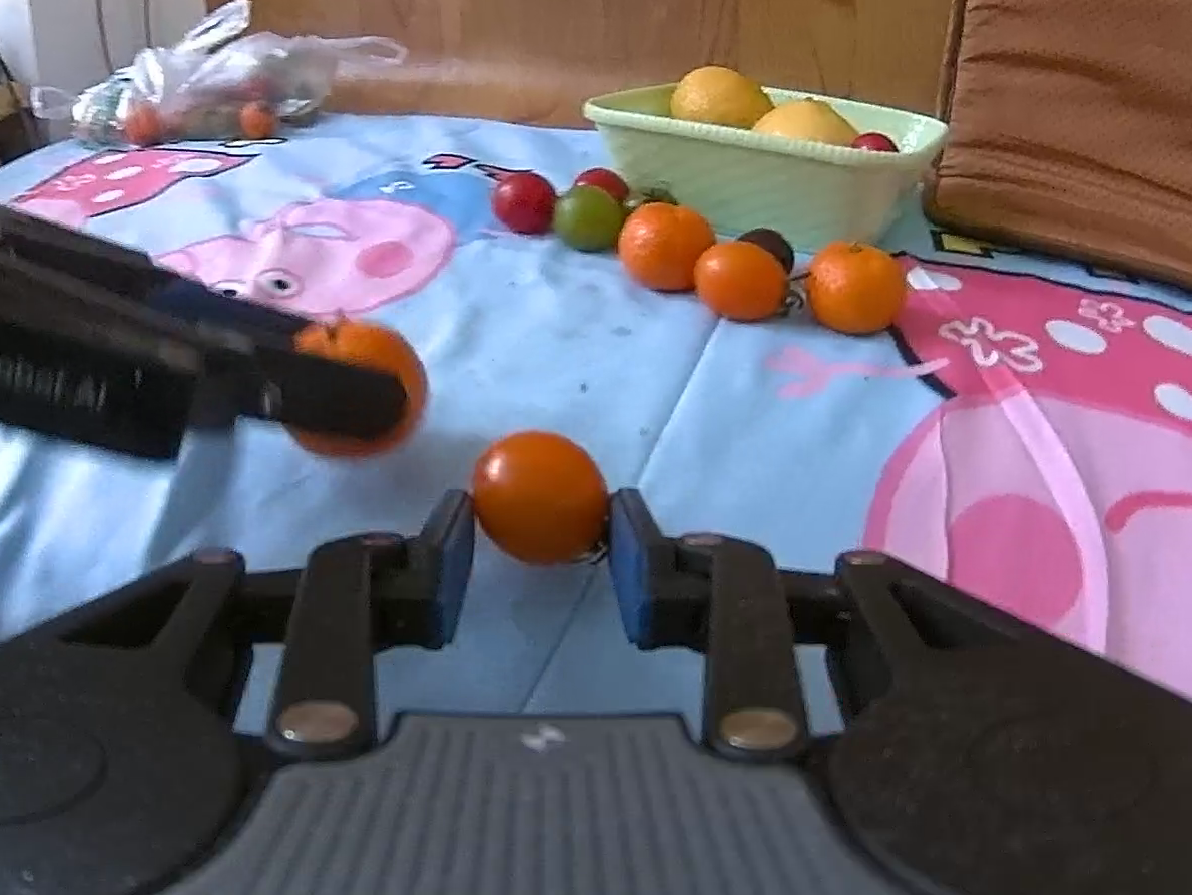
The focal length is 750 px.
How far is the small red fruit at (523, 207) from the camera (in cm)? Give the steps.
Actual size ≈ 2.9 cm
Edges: (523, 172), (523, 234)
Size in pixels = 234 - 172 = 62 px
Depth = focal length × actual size / size in pixels = 750 × 2.9 / 62 = 35.1 cm
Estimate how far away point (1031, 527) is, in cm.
16.3
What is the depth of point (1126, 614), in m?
0.132
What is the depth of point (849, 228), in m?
0.310
